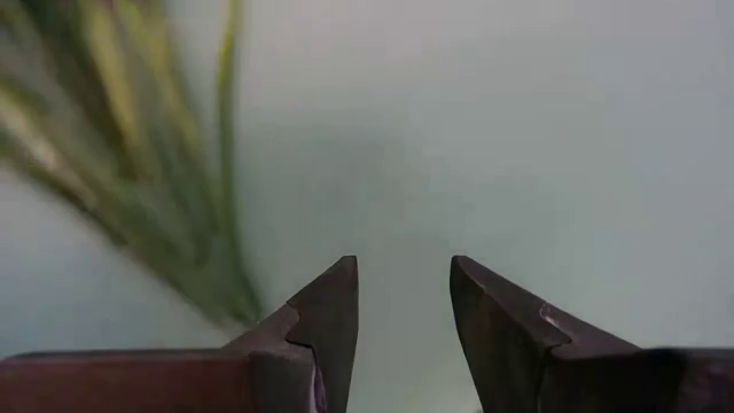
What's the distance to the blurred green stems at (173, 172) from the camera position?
0.133 meters

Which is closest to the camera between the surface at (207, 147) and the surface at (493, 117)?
the surface at (207, 147)

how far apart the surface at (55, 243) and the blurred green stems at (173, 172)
0.047 meters

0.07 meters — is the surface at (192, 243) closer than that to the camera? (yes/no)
no

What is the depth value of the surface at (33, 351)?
0.138 meters

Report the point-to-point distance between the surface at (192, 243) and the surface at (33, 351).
0.070 meters

